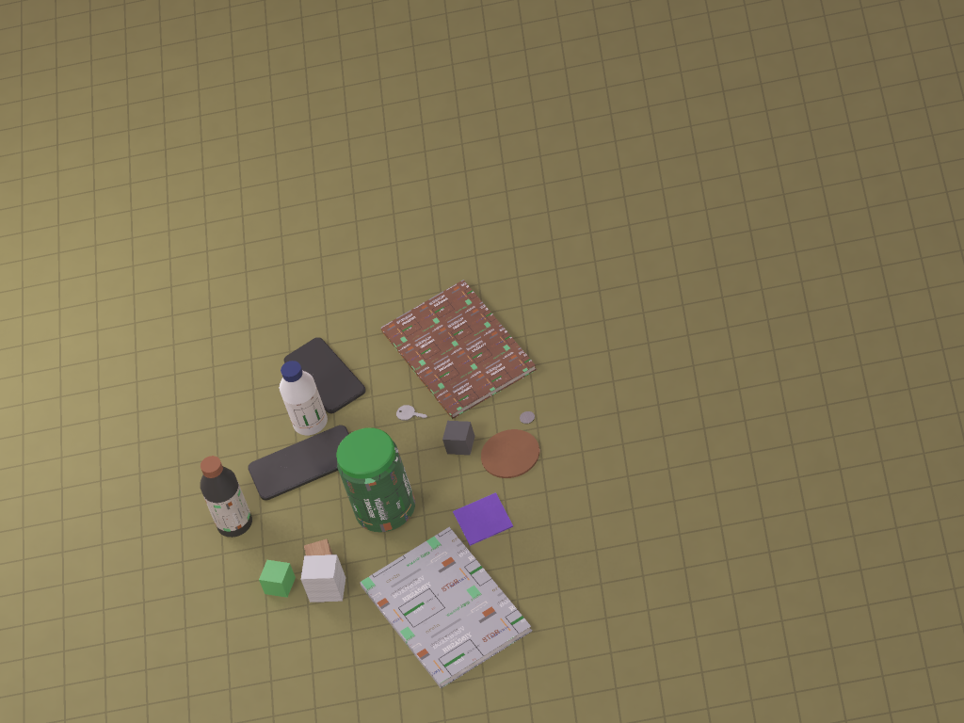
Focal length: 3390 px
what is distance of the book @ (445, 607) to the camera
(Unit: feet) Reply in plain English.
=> 15.6 ft from the camera.
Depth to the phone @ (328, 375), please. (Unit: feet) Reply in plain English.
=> Roughly 16.6 ft from the viewpoint.
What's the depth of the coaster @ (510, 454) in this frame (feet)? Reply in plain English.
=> It's 16.1 ft away.
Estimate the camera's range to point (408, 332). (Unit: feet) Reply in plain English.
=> The depth is 16.7 ft.
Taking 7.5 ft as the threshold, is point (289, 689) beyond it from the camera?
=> Yes.
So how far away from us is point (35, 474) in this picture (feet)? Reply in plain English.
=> Around 16.6 ft.
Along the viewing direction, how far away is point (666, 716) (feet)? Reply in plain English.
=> Roughly 15.0 ft from the viewpoint.
